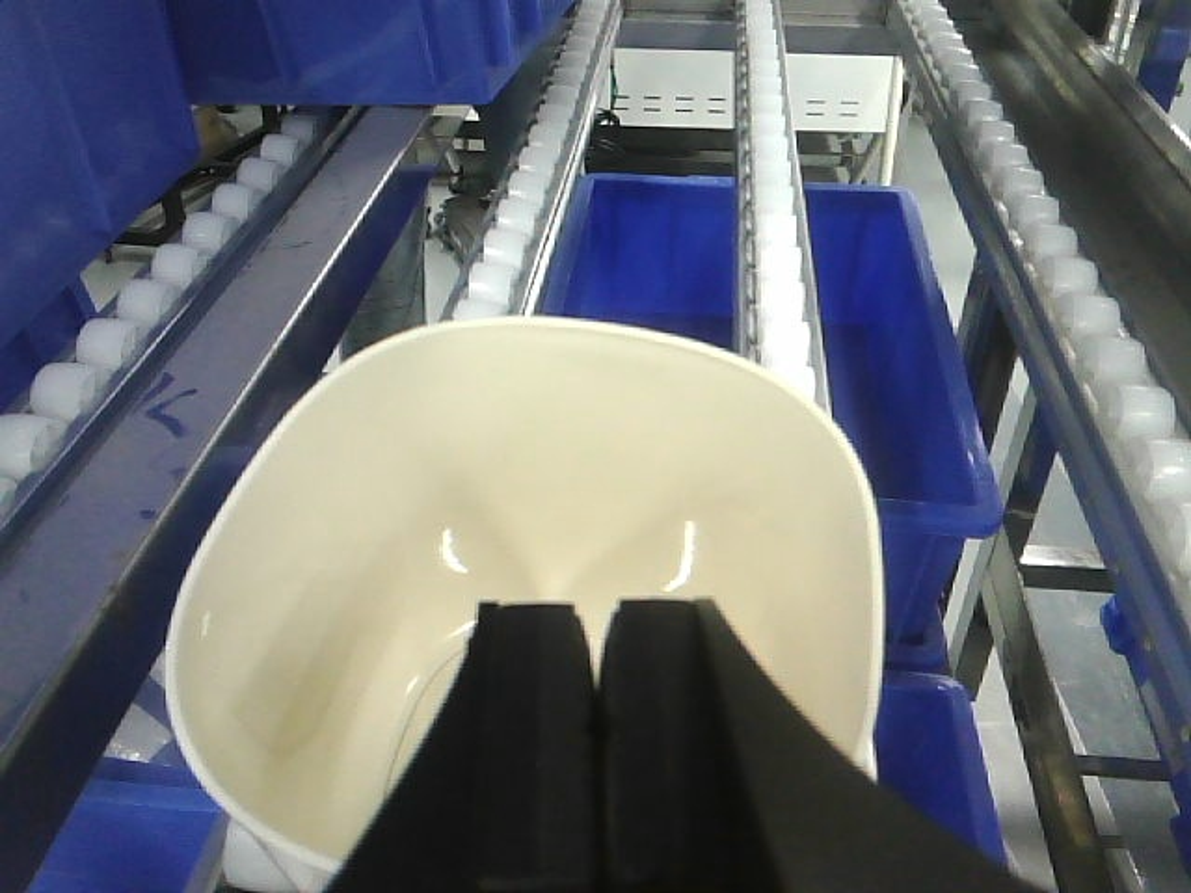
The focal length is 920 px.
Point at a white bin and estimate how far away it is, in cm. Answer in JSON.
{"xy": [540, 557], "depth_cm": 29.0}
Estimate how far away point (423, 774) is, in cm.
8.0
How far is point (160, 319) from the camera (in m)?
0.434
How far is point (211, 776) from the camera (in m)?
0.170
